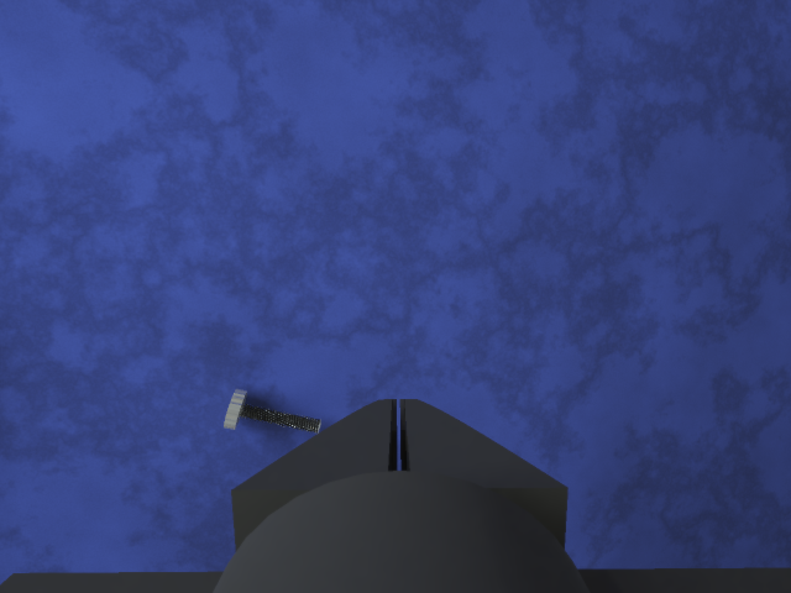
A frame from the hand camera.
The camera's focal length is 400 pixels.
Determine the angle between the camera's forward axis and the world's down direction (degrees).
12°.

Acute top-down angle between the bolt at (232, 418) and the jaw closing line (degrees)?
18°.

